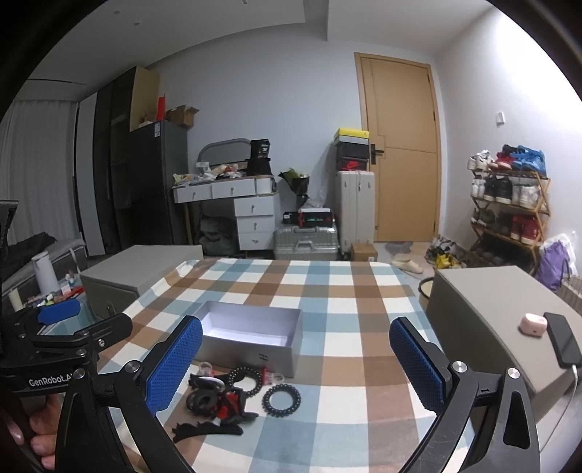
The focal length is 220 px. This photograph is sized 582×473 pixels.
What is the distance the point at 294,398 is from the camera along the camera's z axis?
257mm

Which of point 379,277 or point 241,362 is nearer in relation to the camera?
point 241,362

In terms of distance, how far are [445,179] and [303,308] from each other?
2.414m

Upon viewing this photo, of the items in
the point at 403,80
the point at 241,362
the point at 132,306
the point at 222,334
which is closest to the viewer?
the point at 241,362

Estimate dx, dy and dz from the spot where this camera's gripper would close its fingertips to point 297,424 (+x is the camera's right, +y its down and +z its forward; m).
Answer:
(-0.001, 0.174, 0.087)

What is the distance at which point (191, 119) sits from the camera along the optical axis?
1.960m

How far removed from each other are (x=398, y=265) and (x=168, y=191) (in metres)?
2.133

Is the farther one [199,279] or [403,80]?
[403,80]

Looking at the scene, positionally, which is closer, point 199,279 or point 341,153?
point 199,279

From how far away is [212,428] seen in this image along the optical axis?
0.199 metres

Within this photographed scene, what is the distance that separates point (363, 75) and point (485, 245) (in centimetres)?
199.5

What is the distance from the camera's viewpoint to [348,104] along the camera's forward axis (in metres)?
1.862

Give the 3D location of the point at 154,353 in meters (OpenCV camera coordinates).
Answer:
(-0.058, 0.041, 0.071)

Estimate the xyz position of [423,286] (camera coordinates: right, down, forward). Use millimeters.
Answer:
(534, 143, 832)

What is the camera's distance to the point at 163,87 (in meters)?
1.845

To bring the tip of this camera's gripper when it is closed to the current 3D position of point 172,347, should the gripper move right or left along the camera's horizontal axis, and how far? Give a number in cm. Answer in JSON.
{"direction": "left", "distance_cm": 5.3}

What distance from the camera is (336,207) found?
192.6 centimetres

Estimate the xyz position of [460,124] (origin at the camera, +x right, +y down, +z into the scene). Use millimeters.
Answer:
(1609, -1270, 1498)

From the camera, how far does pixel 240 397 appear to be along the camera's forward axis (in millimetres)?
232

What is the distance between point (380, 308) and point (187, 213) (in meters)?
2.064

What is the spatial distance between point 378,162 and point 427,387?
7.705 feet

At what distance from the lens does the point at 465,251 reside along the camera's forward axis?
1.667 metres

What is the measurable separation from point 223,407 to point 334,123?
7.612 ft

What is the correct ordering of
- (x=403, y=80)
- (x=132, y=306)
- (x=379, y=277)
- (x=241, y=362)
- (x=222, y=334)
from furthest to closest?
(x=403, y=80) → (x=379, y=277) → (x=132, y=306) → (x=222, y=334) → (x=241, y=362)

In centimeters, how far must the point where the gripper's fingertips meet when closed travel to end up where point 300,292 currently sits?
41.9

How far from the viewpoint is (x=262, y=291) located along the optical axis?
0.552 meters

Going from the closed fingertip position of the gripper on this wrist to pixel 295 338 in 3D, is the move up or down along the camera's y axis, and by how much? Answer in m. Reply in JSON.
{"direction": "down", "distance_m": 0.085}
